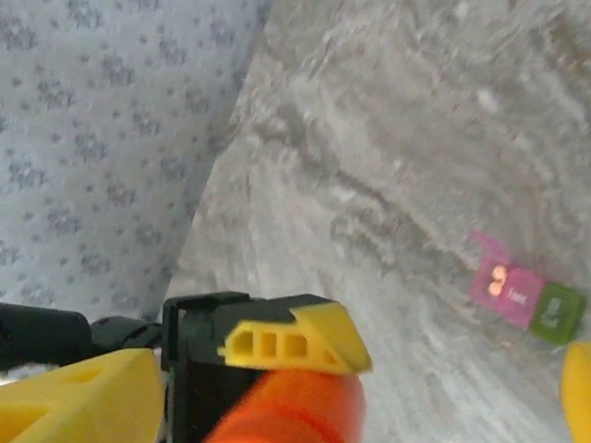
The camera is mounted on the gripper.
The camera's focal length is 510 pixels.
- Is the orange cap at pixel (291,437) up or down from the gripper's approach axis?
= down
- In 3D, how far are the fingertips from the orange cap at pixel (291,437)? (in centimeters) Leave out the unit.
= 7.6
